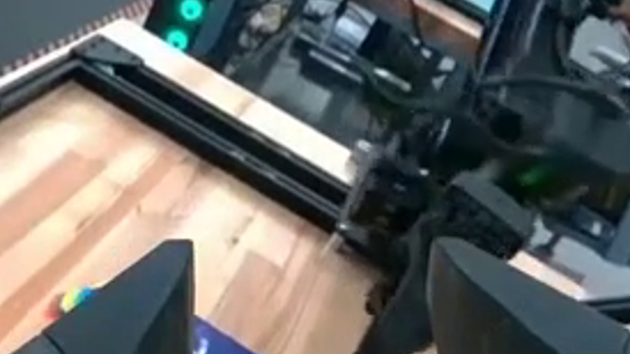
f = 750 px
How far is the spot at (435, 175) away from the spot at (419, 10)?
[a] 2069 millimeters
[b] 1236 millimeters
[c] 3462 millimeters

b

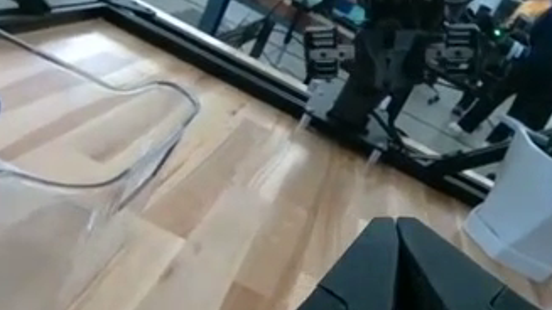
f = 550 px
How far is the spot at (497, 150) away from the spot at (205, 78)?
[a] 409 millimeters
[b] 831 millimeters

a

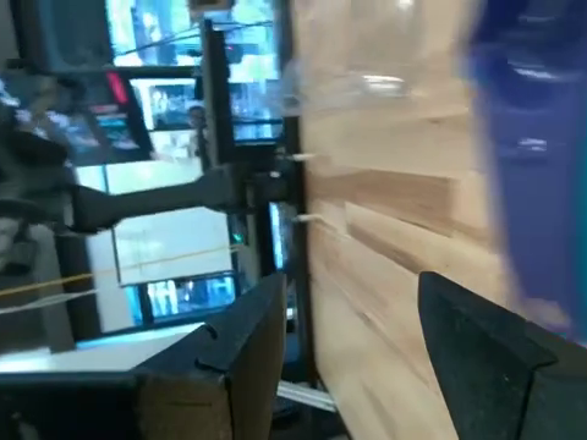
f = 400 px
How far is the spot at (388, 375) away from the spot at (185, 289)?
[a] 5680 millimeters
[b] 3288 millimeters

b

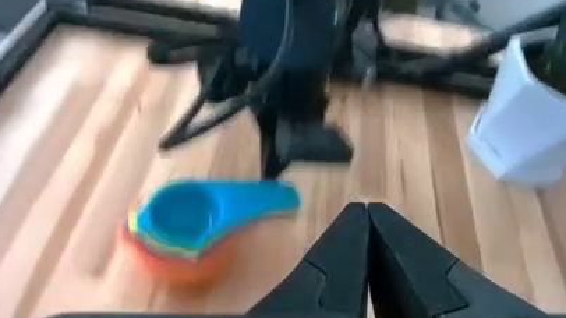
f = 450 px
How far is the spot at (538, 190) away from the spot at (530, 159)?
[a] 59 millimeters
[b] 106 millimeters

a

